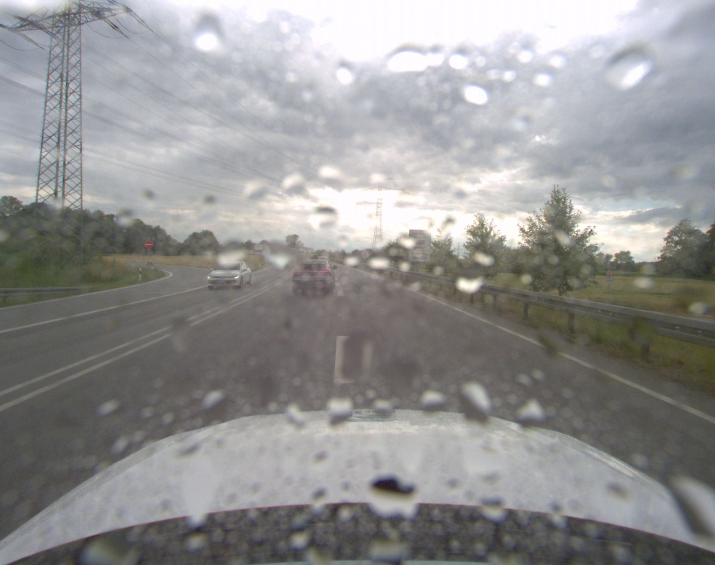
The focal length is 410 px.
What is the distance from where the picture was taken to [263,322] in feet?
33.3

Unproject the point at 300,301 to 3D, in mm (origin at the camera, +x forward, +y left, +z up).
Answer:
(16274, 2265, -710)

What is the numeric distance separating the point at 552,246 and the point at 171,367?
16.5m

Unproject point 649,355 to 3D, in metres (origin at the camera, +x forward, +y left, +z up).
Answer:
(6.17, -4.37, -1.06)

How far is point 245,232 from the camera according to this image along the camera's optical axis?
42249 millimetres

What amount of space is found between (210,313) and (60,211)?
130 feet

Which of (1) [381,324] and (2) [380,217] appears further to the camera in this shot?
(2) [380,217]

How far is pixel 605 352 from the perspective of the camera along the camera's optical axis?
6.59 metres

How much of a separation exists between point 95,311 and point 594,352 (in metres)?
13.7

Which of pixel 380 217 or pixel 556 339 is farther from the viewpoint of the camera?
pixel 380 217

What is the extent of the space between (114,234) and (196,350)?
36265 mm

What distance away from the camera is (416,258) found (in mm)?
29345

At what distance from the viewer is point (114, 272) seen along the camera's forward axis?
37.2 meters

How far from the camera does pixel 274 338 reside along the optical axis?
7948 millimetres

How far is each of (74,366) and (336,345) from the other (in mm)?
3963

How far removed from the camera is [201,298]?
649 inches

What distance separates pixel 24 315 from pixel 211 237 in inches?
1178

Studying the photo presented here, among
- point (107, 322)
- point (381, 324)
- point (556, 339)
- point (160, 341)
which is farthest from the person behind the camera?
point (107, 322)

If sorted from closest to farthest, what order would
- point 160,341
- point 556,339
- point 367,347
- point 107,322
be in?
point 367,347 → point 556,339 → point 160,341 → point 107,322

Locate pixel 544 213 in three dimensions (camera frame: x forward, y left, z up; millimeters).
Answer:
(18039, -8382, 3058)

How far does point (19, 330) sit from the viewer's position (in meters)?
9.53

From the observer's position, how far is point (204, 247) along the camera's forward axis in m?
41.1

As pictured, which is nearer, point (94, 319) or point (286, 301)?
point (94, 319)
